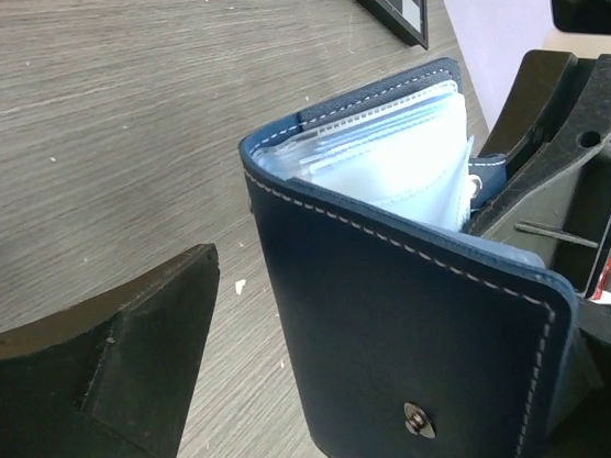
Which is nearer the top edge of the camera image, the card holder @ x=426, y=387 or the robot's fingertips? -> The robot's fingertips
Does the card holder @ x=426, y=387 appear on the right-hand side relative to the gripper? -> Yes
